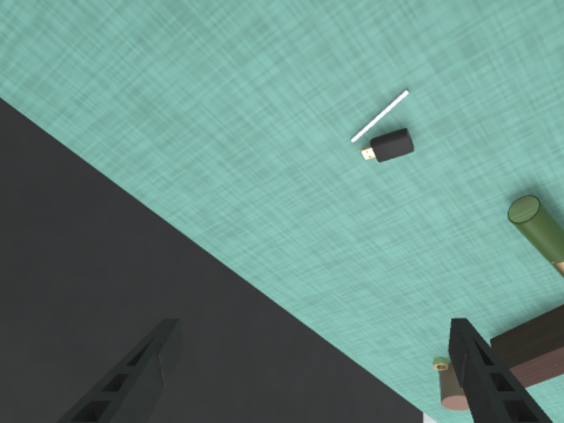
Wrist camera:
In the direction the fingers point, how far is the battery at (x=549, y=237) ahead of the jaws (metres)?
The battery at (x=549, y=237): 0.105 metres.
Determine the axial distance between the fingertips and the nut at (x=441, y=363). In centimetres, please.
Approximately 19.1 centimetres.
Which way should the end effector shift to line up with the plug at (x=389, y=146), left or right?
That's right.
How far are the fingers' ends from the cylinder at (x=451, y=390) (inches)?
That's about 11.2 inches.
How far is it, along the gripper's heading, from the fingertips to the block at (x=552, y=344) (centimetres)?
It's 13.7 centimetres.
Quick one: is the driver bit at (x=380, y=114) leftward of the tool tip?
no
